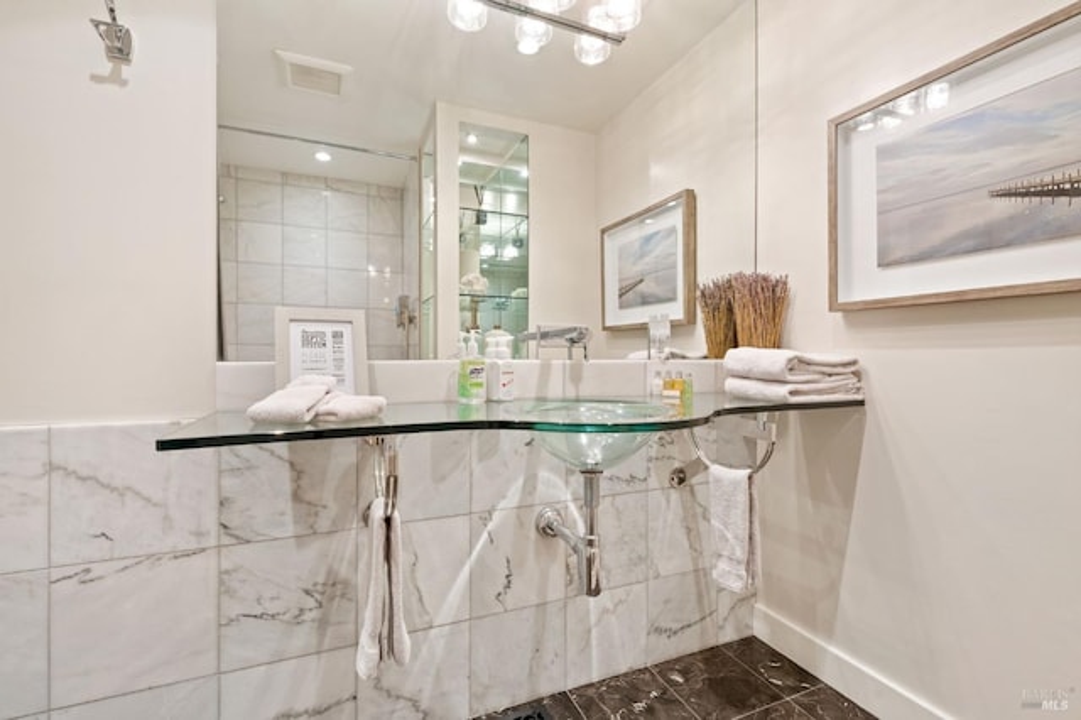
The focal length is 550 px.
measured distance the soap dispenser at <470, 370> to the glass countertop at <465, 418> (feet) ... 0.7
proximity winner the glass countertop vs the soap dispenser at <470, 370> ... glass countertop
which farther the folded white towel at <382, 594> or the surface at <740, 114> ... surface at <740, 114>
